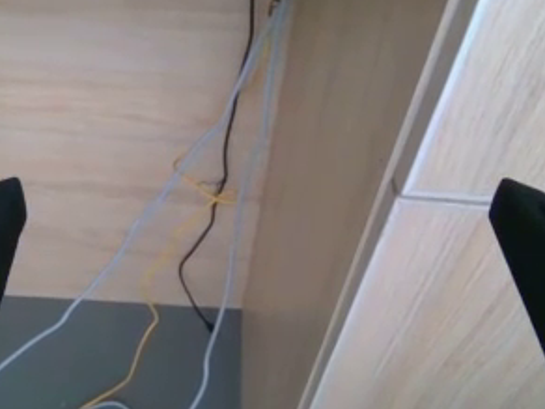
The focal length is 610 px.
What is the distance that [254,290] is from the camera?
1.020m

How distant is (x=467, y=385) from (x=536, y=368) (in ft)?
0.168

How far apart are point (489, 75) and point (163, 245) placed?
897 millimetres

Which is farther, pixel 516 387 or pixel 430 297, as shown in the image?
pixel 516 387

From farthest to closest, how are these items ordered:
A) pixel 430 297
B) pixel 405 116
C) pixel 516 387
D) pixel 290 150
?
pixel 290 150 → pixel 516 387 → pixel 430 297 → pixel 405 116

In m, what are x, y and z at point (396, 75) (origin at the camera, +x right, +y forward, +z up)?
(0.068, 0.355, 0.070)

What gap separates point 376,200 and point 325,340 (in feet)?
0.483

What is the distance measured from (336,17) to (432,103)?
264 millimetres

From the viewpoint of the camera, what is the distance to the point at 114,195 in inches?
41.09

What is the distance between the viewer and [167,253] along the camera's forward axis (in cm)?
114.6

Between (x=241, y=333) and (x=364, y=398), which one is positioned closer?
(x=364, y=398)

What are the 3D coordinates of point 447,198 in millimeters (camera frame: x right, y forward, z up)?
(94, 353, 3)

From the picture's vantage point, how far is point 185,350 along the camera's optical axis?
1183 millimetres

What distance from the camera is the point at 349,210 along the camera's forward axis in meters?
0.429

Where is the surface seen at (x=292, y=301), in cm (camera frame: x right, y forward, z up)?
(2.0, 64.4, -9.9)

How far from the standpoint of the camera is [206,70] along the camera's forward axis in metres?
0.881

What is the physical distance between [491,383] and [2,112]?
764mm

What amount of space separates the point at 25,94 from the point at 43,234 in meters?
0.303

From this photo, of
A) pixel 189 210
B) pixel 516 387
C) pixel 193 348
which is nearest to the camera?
pixel 516 387

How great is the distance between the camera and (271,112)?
3.023 feet

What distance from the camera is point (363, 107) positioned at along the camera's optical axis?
42.6cm

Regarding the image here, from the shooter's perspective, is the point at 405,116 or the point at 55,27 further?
the point at 55,27

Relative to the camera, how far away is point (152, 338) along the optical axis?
1.189 meters
